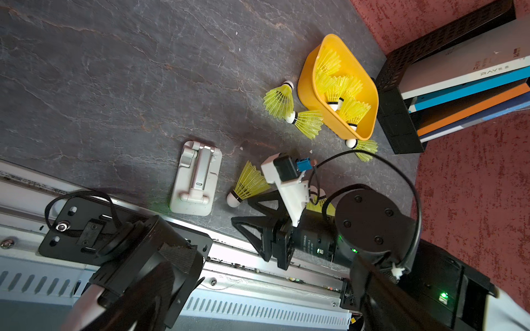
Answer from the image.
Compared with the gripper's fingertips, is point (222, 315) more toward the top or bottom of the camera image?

Bottom.

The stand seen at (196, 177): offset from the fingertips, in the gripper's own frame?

10.4 cm to the left, then 6.1 cm down, then 19.1 cm forward.

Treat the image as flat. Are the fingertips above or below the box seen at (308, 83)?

Below.

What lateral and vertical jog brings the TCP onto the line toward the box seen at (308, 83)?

9.8 cm to the right, then 5.3 cm up.

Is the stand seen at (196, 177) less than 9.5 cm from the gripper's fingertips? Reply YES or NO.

NO.

